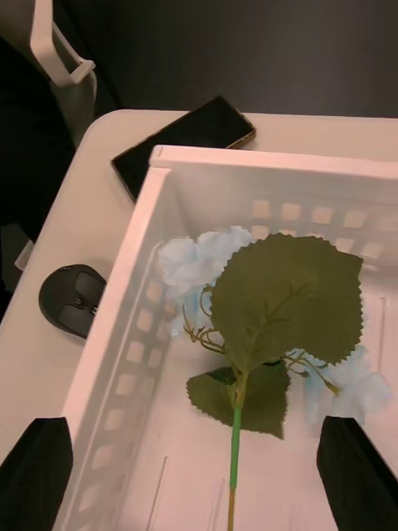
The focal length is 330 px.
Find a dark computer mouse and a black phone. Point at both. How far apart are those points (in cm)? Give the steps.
Dark computer mouse: at (73, 298), depth ≈ 32.5 cm
Black phone: at (192, 129), depth ≈ 39.1 cm
Difference in the image plane ≈ 23.1 cm
Depth difference = 39.1 - 32.5 = 6.6 cm
Total distance = √(difference in the image plane² + depth difference²) = √(23.1² + 6.6²) = 24.0 cm
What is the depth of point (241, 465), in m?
0.266
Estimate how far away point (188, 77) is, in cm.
149.3
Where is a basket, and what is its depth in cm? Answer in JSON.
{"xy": [125, 333], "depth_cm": 23.7}
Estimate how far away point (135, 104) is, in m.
1.501
